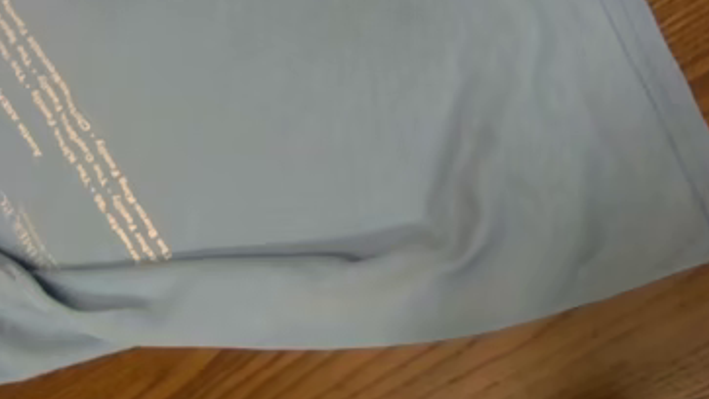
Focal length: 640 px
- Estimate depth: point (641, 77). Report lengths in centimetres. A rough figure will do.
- 27 cm
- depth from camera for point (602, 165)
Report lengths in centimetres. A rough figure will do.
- 27 cm
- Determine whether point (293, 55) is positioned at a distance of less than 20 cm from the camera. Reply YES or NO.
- NO
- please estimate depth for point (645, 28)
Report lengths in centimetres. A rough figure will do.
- 26 cm
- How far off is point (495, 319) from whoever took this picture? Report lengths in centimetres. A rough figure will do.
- 29 cm
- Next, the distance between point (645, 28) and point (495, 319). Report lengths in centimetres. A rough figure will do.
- 14 cm
